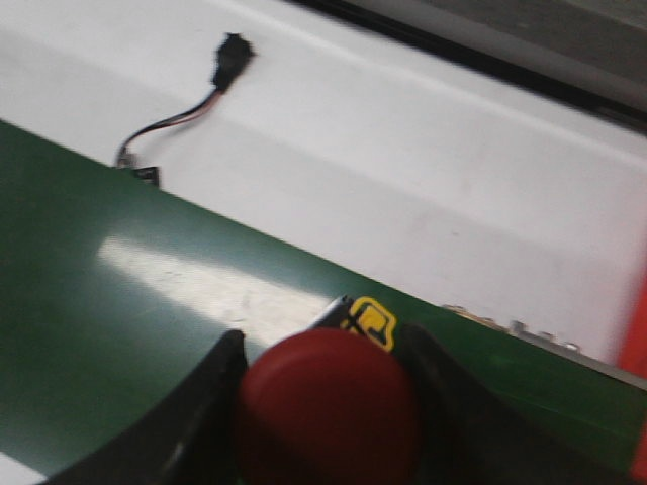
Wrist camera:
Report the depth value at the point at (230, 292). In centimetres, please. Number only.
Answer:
25.6
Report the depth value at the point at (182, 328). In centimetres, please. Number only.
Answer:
25.3
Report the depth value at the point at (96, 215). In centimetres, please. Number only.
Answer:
26.7
